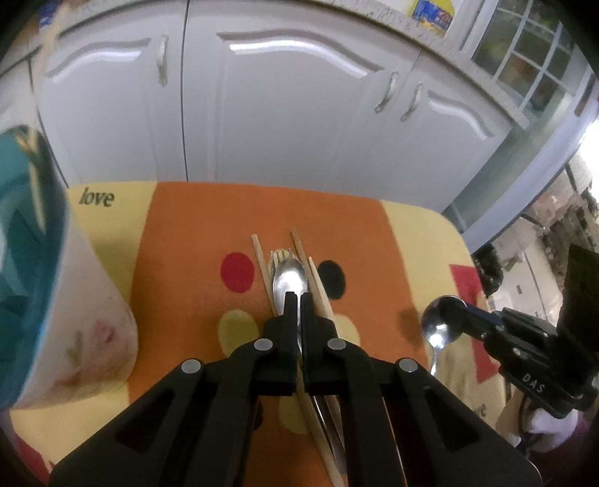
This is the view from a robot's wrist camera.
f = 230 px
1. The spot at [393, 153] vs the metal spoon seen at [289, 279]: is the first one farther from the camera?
Yes
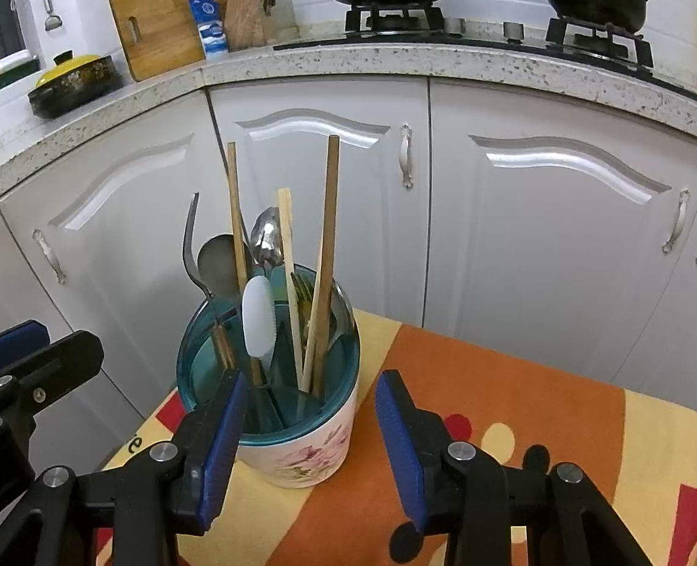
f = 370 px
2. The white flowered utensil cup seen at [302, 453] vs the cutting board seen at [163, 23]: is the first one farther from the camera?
No
